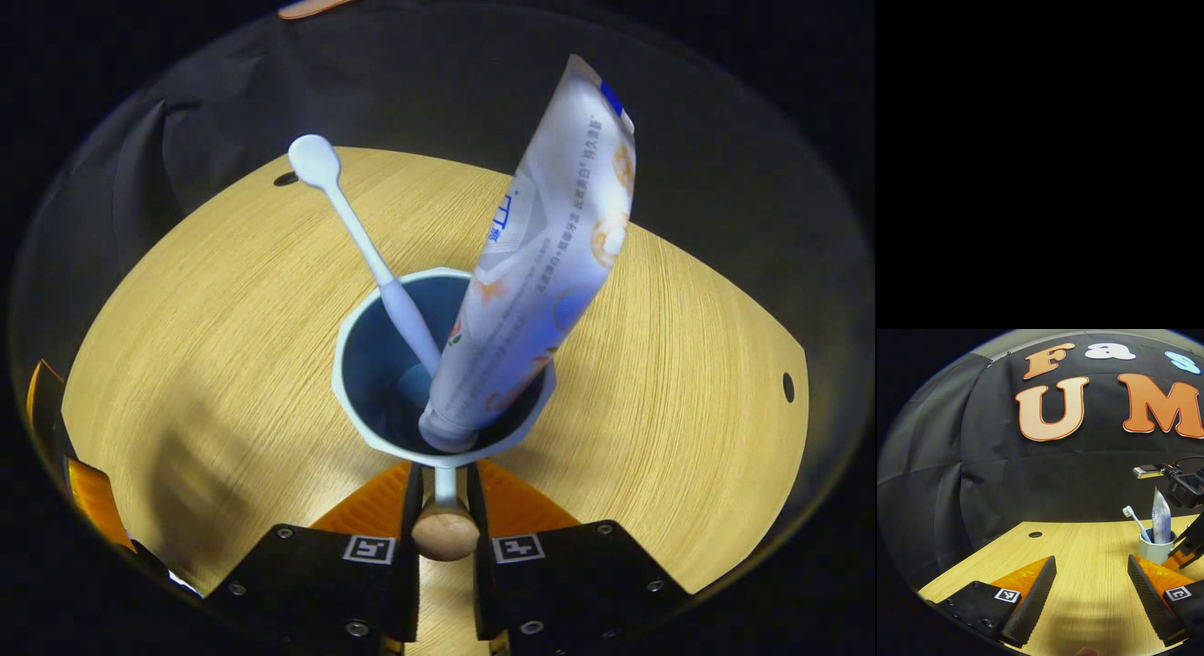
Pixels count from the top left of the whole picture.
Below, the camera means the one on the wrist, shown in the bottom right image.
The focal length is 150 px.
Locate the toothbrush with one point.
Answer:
(1135, 522)

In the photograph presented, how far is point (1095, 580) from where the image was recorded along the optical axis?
26.6 cm

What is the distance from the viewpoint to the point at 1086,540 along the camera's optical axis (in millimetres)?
473

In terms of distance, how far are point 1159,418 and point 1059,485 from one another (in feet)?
1.691

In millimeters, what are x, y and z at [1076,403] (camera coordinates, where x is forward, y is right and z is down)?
(453, 104, -389)

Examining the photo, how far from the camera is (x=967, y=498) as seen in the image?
0.644 meters

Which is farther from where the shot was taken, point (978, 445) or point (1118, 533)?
point (978, 445)

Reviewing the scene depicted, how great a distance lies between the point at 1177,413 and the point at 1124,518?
585mm

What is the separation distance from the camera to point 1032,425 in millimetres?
552

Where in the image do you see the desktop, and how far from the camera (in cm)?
(1090, 547), 42.0 cm

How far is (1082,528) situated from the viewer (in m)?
0.570

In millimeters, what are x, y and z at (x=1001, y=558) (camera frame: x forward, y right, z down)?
(431, -149, 239)

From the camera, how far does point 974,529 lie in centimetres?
68.8

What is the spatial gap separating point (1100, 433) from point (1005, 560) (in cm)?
59.6

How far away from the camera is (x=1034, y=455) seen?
23.42 inches

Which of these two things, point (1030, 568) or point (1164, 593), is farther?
point (1030, 568)

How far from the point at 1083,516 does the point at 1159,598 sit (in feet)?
1.921

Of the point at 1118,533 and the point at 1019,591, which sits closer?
the point at 1019,591

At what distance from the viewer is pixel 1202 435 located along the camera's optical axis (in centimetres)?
26.1
